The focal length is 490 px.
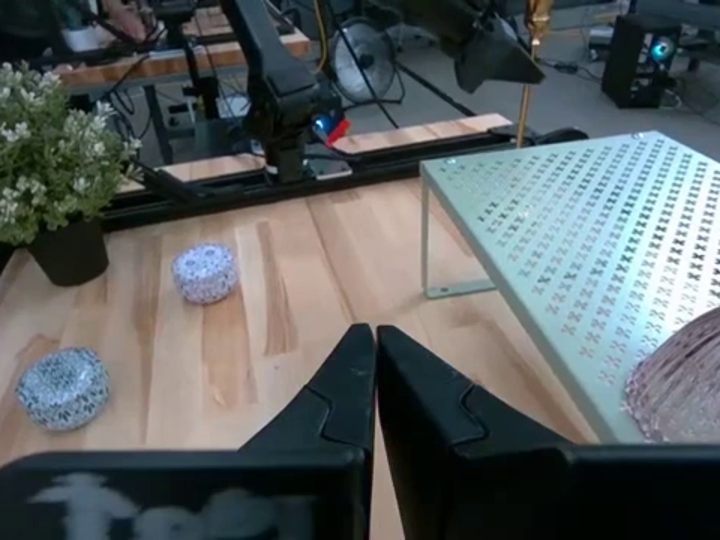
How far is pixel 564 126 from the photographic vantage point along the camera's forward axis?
296.7 cm

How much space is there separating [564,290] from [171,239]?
473mm

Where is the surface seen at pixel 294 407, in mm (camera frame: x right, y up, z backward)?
(-9, -19, -69)

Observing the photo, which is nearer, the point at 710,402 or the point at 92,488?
the point at 92,488

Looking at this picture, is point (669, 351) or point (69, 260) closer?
point (669, 351)

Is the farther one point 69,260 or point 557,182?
point 69,260

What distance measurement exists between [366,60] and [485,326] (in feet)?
10.99

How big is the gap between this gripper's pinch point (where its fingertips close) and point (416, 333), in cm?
33.7

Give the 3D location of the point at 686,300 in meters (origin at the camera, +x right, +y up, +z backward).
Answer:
(0.169, -0.016, -0.260)

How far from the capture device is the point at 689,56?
3.01 metres

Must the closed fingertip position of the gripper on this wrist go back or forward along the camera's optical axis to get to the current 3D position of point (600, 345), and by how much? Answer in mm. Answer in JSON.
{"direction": "forward", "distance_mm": 127}

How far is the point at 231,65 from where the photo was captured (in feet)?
4.98

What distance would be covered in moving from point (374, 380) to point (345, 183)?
60.8 centimetres

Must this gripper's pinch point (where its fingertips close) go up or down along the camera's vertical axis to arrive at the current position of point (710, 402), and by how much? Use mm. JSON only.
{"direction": "down", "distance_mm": 30}

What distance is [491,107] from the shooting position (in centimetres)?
329.6

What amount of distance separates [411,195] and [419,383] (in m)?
0.59

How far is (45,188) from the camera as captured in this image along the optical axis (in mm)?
415

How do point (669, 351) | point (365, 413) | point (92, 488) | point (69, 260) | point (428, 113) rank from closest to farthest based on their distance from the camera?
1. point (92, 488)
2. point (365, 413)
3. point (669, 351)
4. point (69, 260)
5. point (428, 113)

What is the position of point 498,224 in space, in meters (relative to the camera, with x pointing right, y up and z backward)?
(0.092, 0.030, -0.329)

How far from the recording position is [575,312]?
0.837 ft

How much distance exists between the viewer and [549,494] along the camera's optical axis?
41mm

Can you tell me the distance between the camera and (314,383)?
7.7 centimetres

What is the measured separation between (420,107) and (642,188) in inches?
126.62

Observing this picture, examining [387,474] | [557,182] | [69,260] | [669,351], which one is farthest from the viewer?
[69,260]

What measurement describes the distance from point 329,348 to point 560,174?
0.24 metres

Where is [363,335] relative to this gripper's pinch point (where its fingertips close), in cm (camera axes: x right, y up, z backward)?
(-0.5, 0.5, 1.0)

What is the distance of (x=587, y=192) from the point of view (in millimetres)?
355
